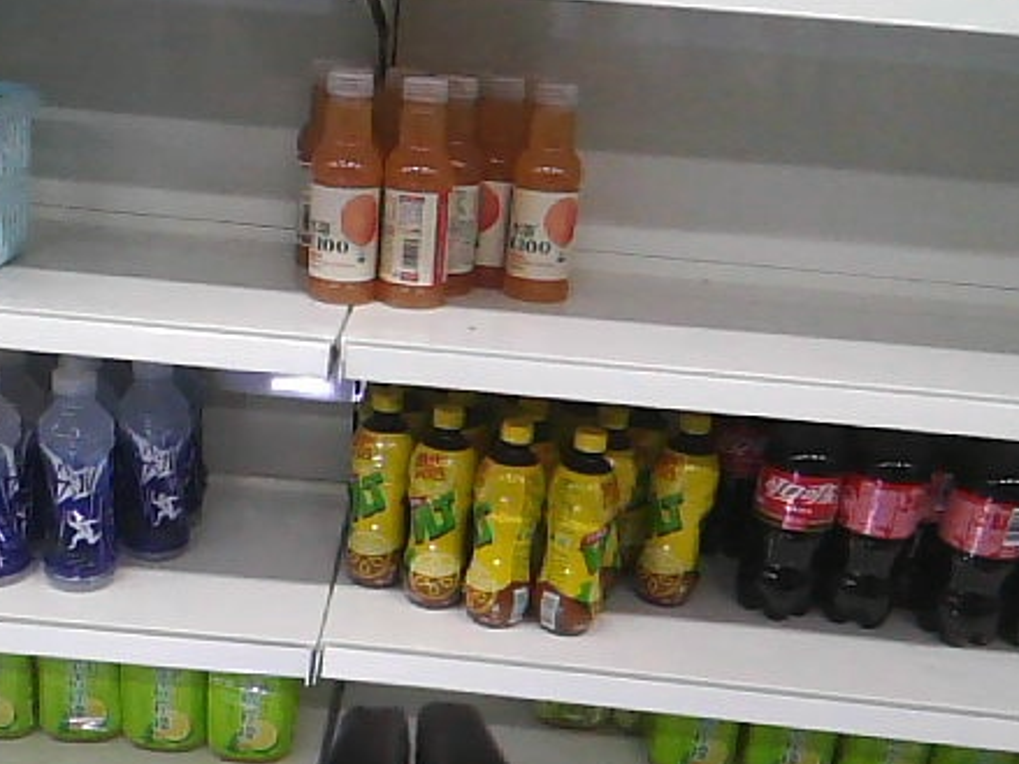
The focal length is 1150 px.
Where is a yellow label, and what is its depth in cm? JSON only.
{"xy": [381, 456], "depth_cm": 96.8}
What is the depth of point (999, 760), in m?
1.262
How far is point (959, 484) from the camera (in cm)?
111.6
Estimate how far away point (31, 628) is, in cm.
108.6
